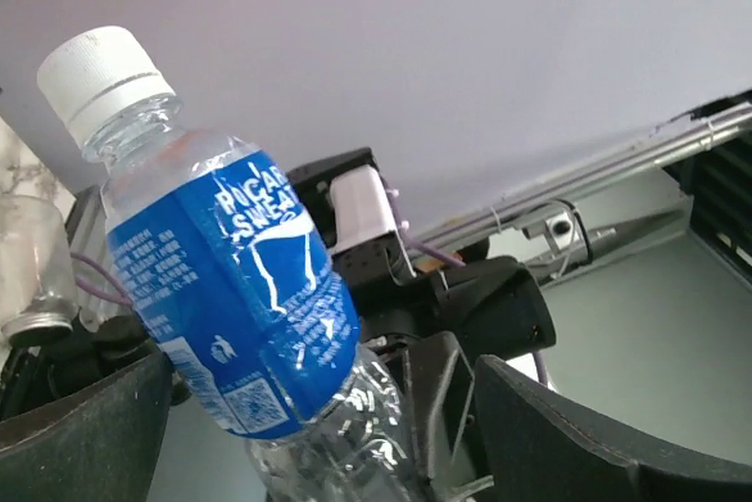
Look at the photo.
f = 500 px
Question: If the robot must leave behind whichever item appears nearer the top of the photo, which of the white cap at (98, 73) or the bottle at (222, 266) does it take?
Answer: the bottle

Question: In standard image pixel coordinates, would the check x(the bottle at (222, 266)) > x(the white cap at (98, 73)) pass?
Answer: yes

Question: From the camera's view, if a tape measure were pulled out from the white cap at (98, 73) to reach the gripper, which way would it extend, left or right?
Answer: right

Question: A graduated filter darkens the photo progressively toward its bottom edge. Which of the bottle at (222, 266) or the white cap at (98, 73) gets darkened more?
Answer: the bottle

